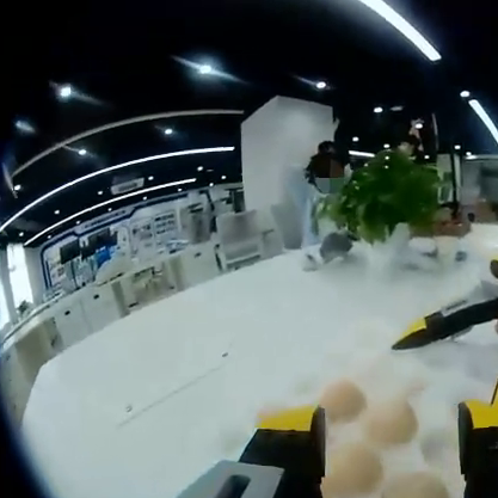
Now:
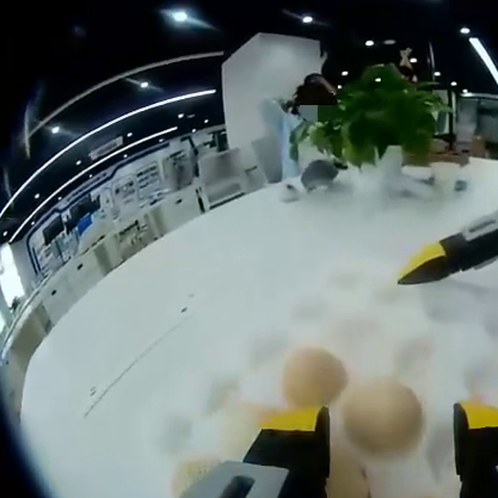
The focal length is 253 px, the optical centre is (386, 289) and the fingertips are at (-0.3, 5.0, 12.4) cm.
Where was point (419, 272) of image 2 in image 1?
[408, 340]
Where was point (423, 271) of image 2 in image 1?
[411, 339]
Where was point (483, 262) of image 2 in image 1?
[458, 332]
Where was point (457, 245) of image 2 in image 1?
[437, 320]
